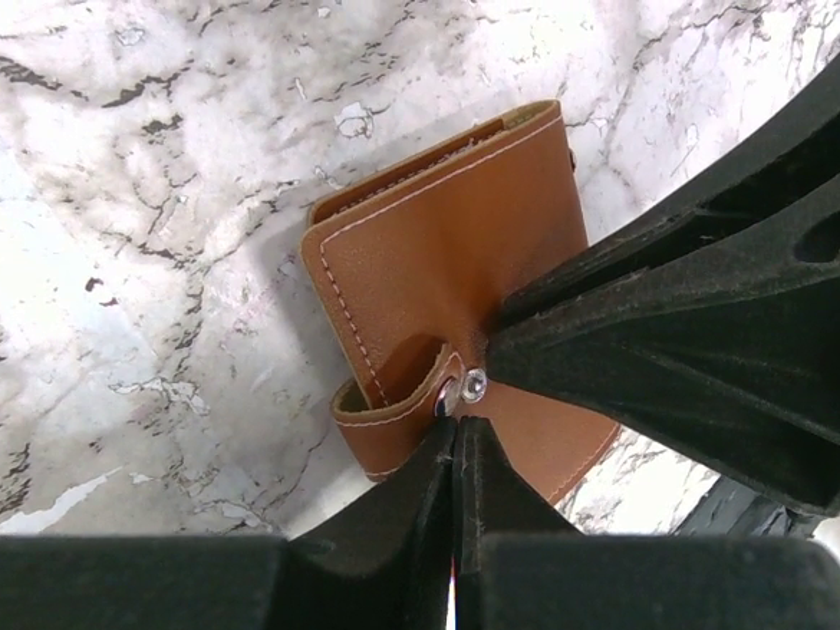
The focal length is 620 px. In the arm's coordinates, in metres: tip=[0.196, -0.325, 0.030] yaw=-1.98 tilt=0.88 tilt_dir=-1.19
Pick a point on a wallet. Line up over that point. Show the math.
Wallet: pixel (427, 240)
Where the gripper would land: (409, 404)
Error right in the picture ≈ -0.006 m (measured in the arm's xy plane; from this camera angle, the point appears right of the landing spot)
Error up in the picture ≈ 0.045 m
Picture right, in the arm's axes = (cos(yaw), sin(yaw)) = (cos(-1.98), sin(-1.98)) = (-0.398, -0.917)
Picture up, in the arm's axes = (-sin(yaw), cos(yaw)) = (0.917, -0.398)
Move = error right * picture right + error up * picture up = -0.006 * (-0.398, -0.917) + 0.045 * (0.917, -0.398) = (0.044, -0.012) m
New position = tip + move = (0.196, -0.325) + (0.044, -0.012) = (0.240, -0.337) m
Distance to move = sqrt(0.044^2 + (-0.012)^2) = 0.046 m
Lined up to begin with (within 0.02 m)? 0.046 >= 0.02, so no
